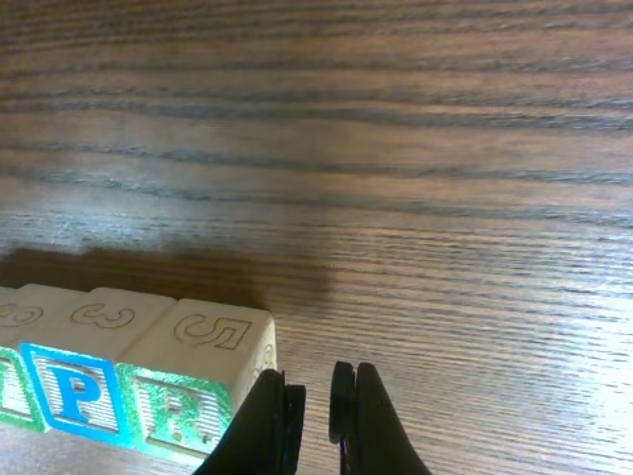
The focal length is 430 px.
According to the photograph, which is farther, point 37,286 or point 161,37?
point 37,286

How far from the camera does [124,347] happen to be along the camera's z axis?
105mm

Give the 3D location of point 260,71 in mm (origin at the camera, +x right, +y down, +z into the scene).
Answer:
(-13, -38, 97)

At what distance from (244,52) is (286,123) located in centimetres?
1.8

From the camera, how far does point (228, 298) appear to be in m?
0.12

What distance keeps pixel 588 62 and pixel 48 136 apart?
13.4 centimetres

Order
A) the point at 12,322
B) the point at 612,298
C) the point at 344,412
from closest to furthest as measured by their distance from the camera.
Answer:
the point at 344,412 → the point at 612,298 → the point at 12,322

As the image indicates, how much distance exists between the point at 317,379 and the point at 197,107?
82 millimetres

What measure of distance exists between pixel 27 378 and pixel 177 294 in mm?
45

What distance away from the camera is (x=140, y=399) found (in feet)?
0.34

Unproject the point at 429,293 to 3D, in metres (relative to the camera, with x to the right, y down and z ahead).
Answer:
(0.028, 0.014, 0.107)

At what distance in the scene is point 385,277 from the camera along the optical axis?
4.26 inches

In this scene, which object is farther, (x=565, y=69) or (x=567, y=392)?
(x=567, y=392)

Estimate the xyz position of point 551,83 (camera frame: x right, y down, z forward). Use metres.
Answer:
(0.045, -0.030, 0.085)

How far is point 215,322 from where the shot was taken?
0.376ft

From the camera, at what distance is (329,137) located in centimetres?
9.9

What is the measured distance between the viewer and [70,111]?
0.373ft

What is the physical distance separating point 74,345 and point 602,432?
134 mm

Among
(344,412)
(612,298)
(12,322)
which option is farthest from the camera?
(12,322)

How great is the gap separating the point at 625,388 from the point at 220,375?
0.311 ft

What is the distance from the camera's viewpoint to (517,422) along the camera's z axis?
0.12m

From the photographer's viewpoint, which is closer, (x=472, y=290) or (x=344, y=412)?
(x=344, y=412)

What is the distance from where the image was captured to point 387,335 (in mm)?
114
